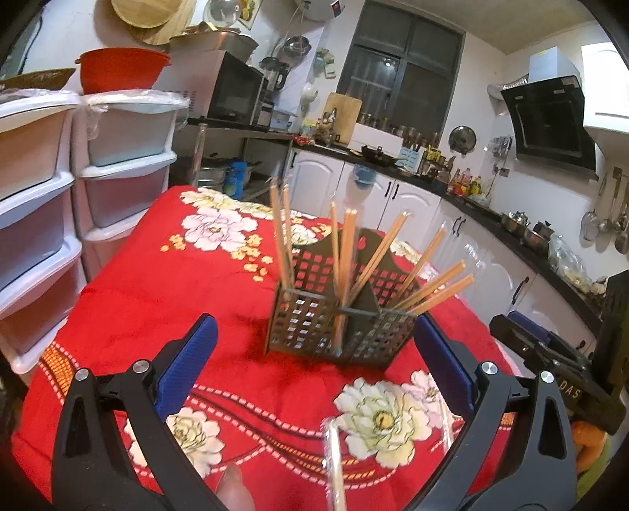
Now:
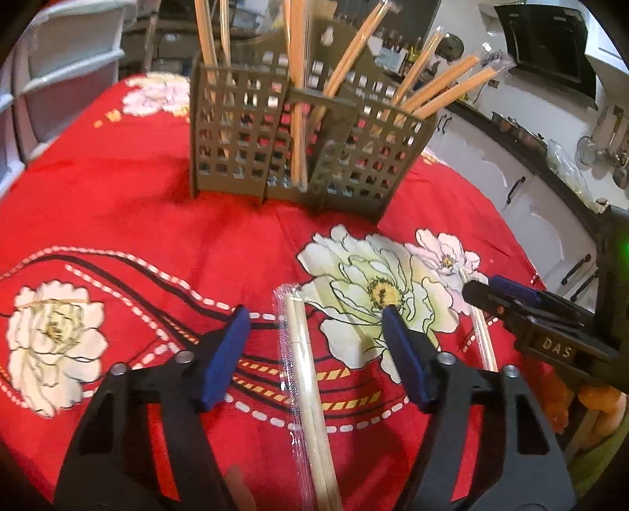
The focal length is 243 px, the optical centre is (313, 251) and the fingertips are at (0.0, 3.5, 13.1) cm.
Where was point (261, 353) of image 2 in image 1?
[314, 452]
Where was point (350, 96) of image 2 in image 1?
[372, 308]
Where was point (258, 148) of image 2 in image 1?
[312, 335]
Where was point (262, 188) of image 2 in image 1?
[312, 354]
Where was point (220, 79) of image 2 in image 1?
[292, 298]
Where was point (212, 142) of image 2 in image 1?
[283, 328]
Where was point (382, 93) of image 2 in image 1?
[396, 279]
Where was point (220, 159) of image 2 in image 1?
[287, 337]
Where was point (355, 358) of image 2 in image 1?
[362, 454]
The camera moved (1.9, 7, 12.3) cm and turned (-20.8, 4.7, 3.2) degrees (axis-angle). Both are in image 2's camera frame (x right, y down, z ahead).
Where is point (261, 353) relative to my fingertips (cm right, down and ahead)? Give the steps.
Match in image 1: (314, 452)
Lens distortion: too large to triangulate
Depth by eye ~ 11.2 cm
Right of the camera ~ -2.6 cm
Down from the camera ~ 5.2 cm
Offset = (right, down, depth) - fingertips = (-2.6, 5.2, 11.2) - (0.0, 3.5, 13.1) = (-2.6, 1.7, -1.9) cm
Between the fingers? maybe
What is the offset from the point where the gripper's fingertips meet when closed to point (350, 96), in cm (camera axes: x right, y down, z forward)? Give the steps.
Match in image 1: (372, 308)
Lens distortion: too large to triangulate
Depth by eye ~ 15.2 cm
Right of the camera ~ 2.7 cm
Down from the camera ~ -11.4 cm
Offset = (right, down, depth) - fingertips = (2.7, -11.4, 15.2) - (0.0, 3.5, 13.1) = (2.7, -14.9, 2.1) cm
Between the fingers? no
